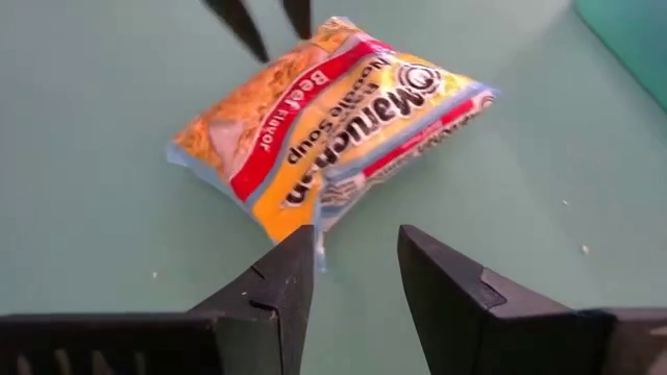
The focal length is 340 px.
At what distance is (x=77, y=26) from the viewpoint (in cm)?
26.8

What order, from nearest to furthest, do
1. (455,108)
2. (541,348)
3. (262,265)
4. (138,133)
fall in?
1. (541,348)
2. (262,265)
3. (455,108)
4. (138,133)

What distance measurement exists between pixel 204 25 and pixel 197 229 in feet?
0.533

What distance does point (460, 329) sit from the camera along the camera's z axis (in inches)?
2.65

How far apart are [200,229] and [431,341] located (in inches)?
5.86

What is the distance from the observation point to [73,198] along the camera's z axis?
20.7 centimetres

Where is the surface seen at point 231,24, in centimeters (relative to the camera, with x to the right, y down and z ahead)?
(-4.5, -7.3, 15.2)

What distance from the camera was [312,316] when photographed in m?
0.169

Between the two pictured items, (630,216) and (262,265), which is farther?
(630,216)

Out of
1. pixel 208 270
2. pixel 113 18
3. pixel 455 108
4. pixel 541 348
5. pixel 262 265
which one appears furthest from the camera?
pixel 113 18

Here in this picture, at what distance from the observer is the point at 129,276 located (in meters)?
0.185

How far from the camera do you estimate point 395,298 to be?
0.169m

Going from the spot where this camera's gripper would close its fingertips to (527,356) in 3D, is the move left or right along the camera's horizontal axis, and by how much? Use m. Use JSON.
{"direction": "right", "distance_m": 0.017}

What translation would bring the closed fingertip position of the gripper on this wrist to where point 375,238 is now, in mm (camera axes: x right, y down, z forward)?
(12, 8, 73)

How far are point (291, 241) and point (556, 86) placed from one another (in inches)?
8.10

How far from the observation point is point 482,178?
7.49 inches

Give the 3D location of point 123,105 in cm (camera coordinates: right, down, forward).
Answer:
(-14.3, -5.7, 23.3)

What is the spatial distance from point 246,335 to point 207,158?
0.146 metres

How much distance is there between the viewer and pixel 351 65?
0.172 meters

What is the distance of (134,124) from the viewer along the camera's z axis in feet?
0.741

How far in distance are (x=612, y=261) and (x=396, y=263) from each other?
0.346 feet

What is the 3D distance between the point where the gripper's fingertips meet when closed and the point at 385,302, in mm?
72

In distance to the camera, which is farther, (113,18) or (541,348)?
(113,18)

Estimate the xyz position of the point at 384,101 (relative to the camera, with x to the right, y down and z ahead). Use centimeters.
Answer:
(2.4, -4.0, 15.7)

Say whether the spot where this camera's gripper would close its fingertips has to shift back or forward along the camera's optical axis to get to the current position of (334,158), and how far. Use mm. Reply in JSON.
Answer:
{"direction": "forward", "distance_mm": 43}

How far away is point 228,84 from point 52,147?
12.3 centimetres

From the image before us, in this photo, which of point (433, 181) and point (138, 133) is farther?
point (138, 133)
